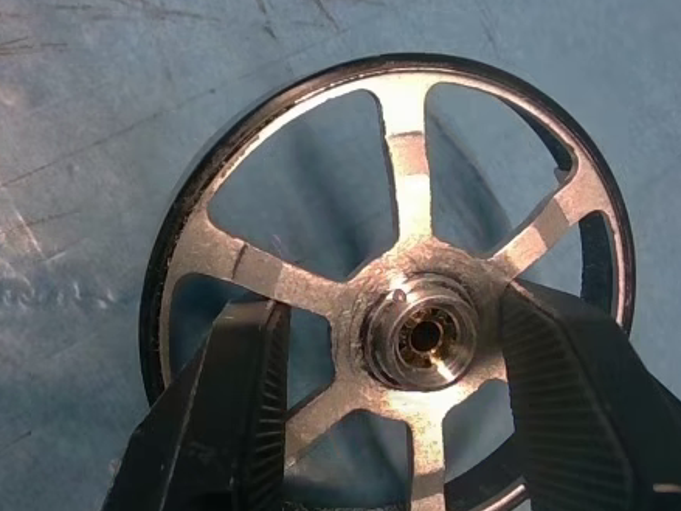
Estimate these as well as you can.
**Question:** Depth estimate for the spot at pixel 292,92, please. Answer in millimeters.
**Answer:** 84 mm

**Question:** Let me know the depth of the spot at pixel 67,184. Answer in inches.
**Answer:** 4.0 in

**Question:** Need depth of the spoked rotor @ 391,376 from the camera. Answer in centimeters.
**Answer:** 9.2 cm

